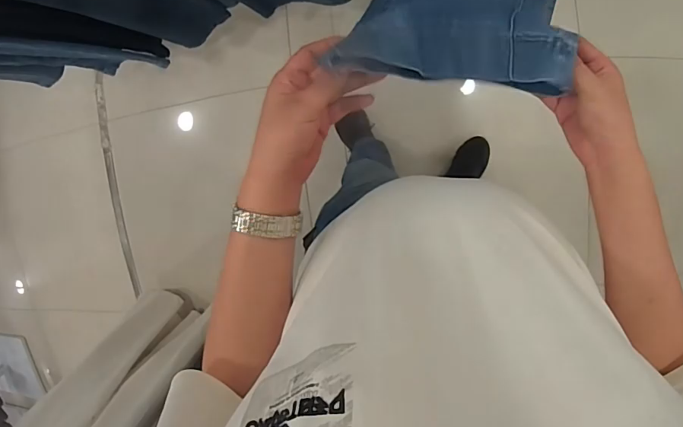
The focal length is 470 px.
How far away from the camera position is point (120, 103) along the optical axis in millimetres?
1571

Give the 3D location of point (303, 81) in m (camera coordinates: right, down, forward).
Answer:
(-0.039, -0.125, 0.431)

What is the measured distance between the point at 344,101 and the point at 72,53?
96.0cm

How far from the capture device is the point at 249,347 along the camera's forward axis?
1.346ft

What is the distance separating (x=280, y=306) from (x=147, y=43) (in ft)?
3.34

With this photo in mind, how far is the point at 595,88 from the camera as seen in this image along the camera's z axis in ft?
1.17

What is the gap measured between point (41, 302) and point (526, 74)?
225.6 centimetres

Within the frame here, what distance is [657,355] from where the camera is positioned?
1.164ft

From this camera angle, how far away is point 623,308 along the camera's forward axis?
0.38 meters

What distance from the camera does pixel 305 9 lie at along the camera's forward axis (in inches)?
55.44

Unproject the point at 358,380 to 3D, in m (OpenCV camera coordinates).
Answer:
(0.008, 0.093, 0.248)

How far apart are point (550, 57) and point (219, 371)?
1.340 feet

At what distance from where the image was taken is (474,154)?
54.20 inches

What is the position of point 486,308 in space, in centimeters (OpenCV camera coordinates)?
(9.3, 6.2, 28.6)

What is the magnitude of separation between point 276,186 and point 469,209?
0.563ft

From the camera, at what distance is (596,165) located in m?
0.39

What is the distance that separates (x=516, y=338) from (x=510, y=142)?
1.28 metres

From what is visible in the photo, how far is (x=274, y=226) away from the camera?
42.6 centimetres
